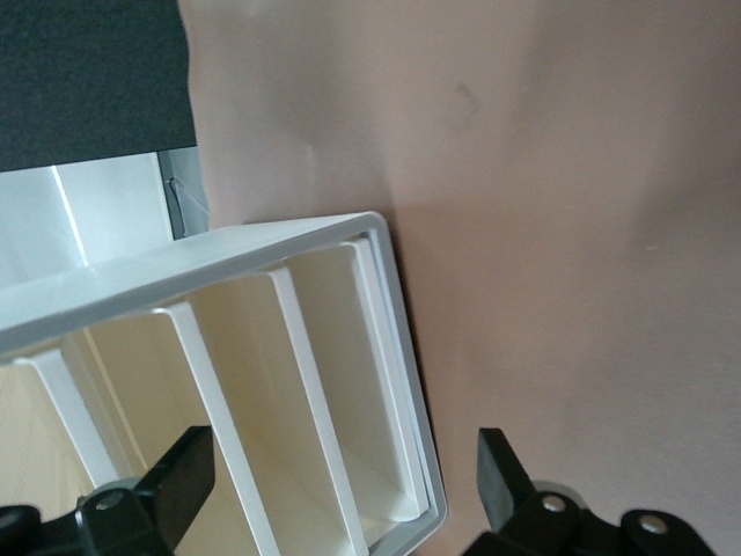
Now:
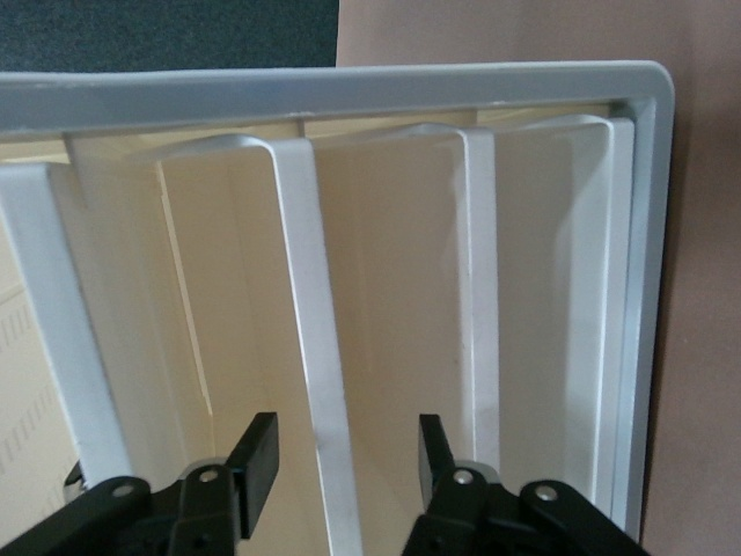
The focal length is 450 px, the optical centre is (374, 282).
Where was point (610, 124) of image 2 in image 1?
[355, 244]
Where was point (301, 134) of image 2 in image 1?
[183, 299]
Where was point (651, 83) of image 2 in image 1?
[369, 223]
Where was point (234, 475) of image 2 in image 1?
on the gripper
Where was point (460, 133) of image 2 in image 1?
[270, 274]
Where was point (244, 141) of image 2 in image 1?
[153, 311]
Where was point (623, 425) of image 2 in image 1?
[410, 403]
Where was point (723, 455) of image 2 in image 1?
[453, 407]
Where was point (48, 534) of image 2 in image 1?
on the gripper
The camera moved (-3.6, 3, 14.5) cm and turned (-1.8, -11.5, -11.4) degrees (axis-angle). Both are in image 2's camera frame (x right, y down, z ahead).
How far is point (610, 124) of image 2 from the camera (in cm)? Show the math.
Same point in image 1: (355, 244)
Lens distortion: small
Corrected for the turn = (355, 244) rotated by (1.8, 11.5, 11.4) degrees = (455, 235)
Parallax in x = 455 - 610 = -155 px
Pixels from centre = 455 - 374 = 81 px
Depth = (focal length * move right - pixels from centre * move ahead) / parallax = (450 * (-3.6) - 81 * 14.5) / (-155) = (-1620 - 1174.5) / (-155) = -2794.5 / (-155) = 18.0 cm
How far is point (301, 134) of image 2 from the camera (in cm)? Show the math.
Same point in image 1: (183, 299)
Lens distortion: small
Corrected for the turn = (183, 299) rotated by (1.8, 11.5, 11.4) degrees = (284, 257)
Parallax in y = 257 - 134 = 123 px
Pixels from centre = 257 - 282 = -25 px
Depth = (focal length * move down - pixels from centre * move ahead) / parallax = (450 * 3 - (-25) * 14.5) / 123 = (1350 - (-362.5)) / 123 = 1712.5 / 123 = 13.9 cm
